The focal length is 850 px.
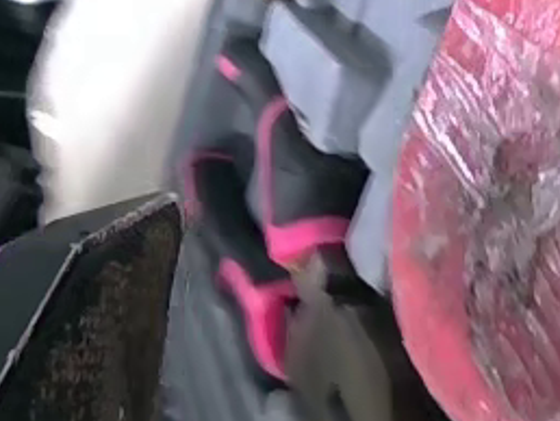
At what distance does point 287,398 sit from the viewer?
0.525ft

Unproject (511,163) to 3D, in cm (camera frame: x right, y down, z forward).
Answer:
(2.7, -0.6, 9.7)

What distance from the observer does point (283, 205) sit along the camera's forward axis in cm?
16.8

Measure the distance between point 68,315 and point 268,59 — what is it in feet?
0.454

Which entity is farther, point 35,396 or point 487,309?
point 487,309

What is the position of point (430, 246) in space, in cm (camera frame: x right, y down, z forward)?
(2.0, 0.5, 11.3)

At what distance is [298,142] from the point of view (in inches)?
6.65

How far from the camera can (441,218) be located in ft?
0.363

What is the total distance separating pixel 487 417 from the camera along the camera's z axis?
9.7 centimetres

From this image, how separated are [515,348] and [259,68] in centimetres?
12.3

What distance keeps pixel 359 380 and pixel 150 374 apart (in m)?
0.048

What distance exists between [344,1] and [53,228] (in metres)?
0.113

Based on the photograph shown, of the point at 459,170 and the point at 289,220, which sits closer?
the point at 459,170

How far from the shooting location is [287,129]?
0.173 meters

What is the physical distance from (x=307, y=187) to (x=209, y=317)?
0.056 meters

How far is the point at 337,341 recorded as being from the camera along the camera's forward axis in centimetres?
14.1

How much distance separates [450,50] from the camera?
11.3cm

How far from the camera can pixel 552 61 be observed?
9.3cm

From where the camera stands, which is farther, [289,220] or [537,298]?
[289,220]

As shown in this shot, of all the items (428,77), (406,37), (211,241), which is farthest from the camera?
(211,241)

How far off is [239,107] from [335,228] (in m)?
0.076

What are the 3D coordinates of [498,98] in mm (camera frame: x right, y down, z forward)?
(27, -14, 102)

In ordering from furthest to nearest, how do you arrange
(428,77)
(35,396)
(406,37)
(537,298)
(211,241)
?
(211,241) → (406,37) → (428,77) → (537,298) → (35,396)
